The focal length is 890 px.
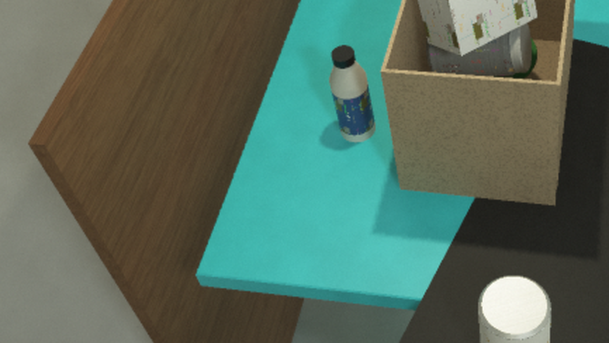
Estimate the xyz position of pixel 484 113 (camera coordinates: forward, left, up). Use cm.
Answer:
(100.3, -20.6, 6.6)

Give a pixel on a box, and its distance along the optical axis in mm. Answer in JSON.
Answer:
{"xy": [477, 2], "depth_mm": 1022}

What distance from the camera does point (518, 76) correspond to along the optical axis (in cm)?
116.5

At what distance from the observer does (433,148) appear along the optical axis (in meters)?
1.08

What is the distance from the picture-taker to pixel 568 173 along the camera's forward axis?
3.704 ft

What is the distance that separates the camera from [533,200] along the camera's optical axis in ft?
3.63

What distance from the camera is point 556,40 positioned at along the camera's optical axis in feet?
4.18

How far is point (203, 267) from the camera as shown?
1.15 meters

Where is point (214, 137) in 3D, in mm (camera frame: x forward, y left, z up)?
(1402, 139, 54)

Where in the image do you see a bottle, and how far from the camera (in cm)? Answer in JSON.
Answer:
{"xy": [350, 96], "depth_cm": 115.7}

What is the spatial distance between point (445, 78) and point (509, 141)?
0.400 ft

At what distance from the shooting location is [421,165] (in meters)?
1.11

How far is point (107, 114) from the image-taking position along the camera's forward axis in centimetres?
108.8

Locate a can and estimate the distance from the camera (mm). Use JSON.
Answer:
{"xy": [515, 329], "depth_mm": 891}
